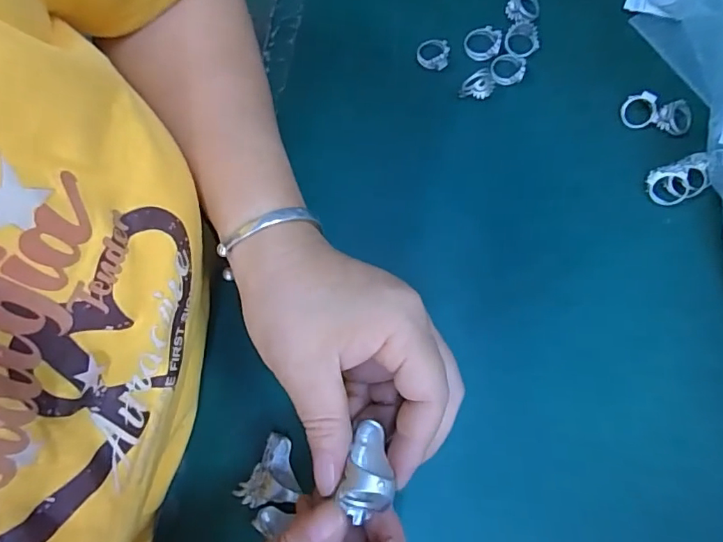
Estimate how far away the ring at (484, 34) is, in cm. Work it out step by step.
Opposite edges: (463, 43), (501, 43)
True size ~ 2.5 cm
Size in the image = 501 - 463 = 38 px
Focal length ~ 490 px
Depth = focal length * true size / size in the image = 490 * 2.5 / 38 = 32.2 cm
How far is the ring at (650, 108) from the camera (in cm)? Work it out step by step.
Opposite edges: (642, 91), (642, 128)
True size ~ 2.4 cm
Size in the image = 128 - 91 = 37 px
Depth = focal length * true size / size in the image = 490 * 2.4 / 37 = 31.8 cm
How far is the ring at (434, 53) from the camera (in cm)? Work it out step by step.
Opposite edges: (415, 55), (448, 55)
True size ~ 2.2 cm
Size in the image = 448 - 415 = 33 px
Depth = focal length * true size / size in the image = 490 * 2.2 / 33 = 32.7 cm
